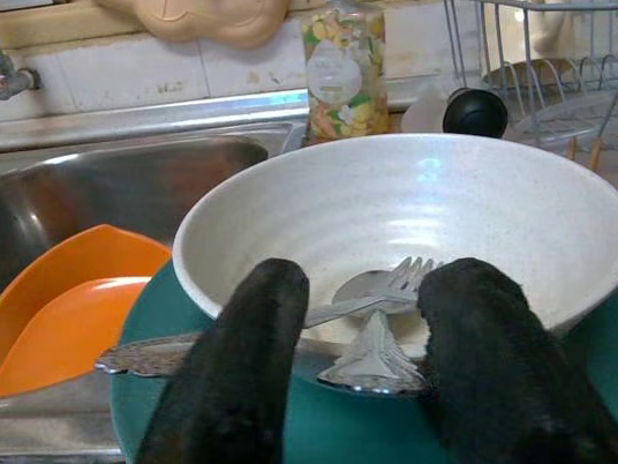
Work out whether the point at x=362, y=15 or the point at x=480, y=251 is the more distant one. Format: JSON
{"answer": "point at x=362, y=15"}
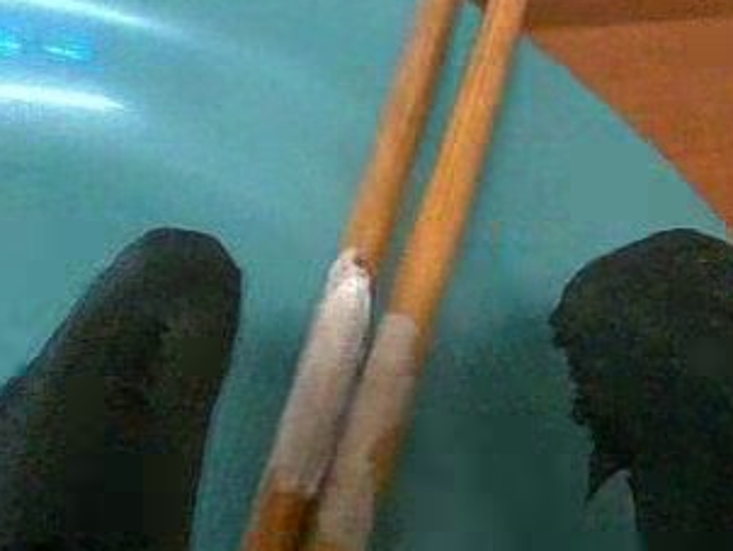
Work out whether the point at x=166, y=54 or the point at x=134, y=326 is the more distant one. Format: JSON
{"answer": "point at x=166, y=54"}
